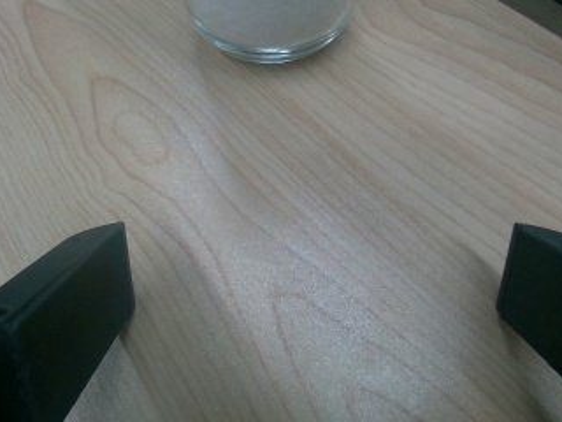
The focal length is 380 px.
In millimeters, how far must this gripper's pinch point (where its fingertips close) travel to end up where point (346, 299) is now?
37

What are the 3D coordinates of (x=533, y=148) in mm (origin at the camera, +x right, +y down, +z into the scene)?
(111, -27, 167)

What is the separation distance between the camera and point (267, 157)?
0.539 ft

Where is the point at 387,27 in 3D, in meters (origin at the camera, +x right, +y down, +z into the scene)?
(0.057, -0.099, 0.205)

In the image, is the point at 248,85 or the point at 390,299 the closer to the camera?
the point at 390,299

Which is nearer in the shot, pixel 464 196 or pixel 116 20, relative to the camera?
pixel 464 196

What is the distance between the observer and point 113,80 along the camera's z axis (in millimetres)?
186

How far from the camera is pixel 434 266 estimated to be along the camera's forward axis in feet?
0.46

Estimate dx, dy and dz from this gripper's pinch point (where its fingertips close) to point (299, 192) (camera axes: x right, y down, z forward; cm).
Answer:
(-0.1, -1.4, 4.4)

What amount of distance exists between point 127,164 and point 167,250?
46mm

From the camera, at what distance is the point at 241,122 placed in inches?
6.84

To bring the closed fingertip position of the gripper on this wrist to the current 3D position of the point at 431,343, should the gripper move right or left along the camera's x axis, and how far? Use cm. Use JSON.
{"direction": "right", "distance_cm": 4.2}

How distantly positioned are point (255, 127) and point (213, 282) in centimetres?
7.3

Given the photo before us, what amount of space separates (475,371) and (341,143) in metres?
0.10

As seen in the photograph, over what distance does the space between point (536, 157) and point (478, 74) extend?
0.05 m

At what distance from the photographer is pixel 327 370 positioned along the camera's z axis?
0.408ft

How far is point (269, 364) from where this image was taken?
0.410ft

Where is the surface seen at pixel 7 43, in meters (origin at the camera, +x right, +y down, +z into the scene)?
(-0.143, -0.088, 0.198)

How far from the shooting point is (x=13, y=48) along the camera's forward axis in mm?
197

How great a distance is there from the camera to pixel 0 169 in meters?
0.16

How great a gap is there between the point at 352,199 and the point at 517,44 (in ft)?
0.44

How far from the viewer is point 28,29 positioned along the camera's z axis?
0.20 metres

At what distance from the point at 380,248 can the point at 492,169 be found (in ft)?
0.21

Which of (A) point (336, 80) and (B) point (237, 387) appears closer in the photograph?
(B) point (237, 387)

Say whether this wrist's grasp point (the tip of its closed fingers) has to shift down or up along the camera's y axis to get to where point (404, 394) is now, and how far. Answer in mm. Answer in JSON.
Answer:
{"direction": "down", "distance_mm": 52}
